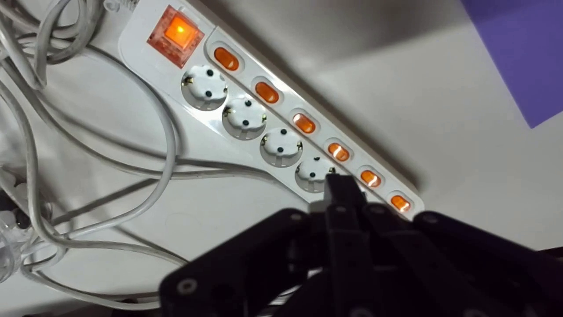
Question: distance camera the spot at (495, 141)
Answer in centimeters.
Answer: about 32.0cm

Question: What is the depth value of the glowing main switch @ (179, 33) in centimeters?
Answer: about 25.1cm

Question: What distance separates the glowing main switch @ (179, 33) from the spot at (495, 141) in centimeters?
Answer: about 31.0cm

